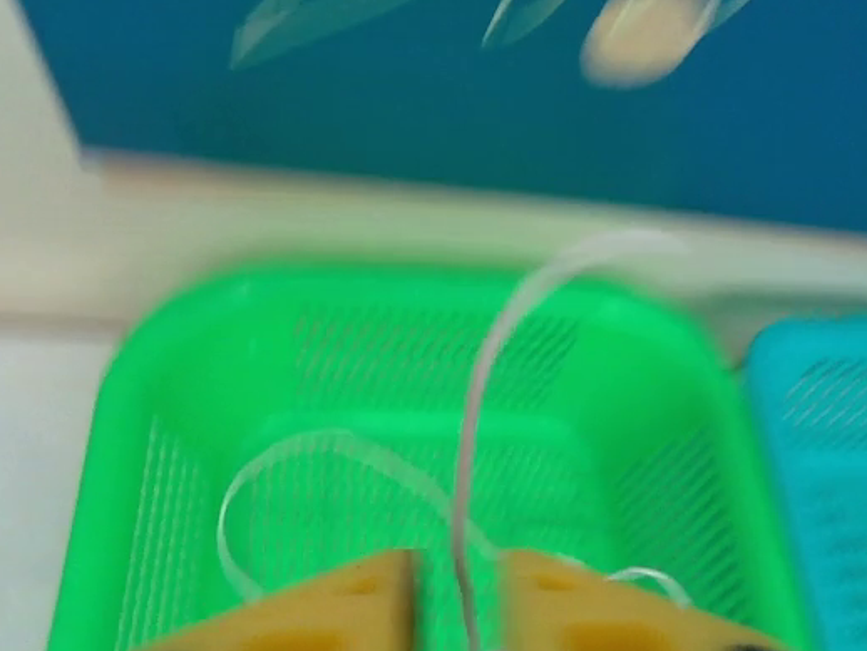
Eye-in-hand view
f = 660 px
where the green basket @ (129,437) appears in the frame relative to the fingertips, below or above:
above
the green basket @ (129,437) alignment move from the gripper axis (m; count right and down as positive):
[-0.119, 0.066]
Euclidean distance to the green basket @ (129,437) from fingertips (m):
0.189
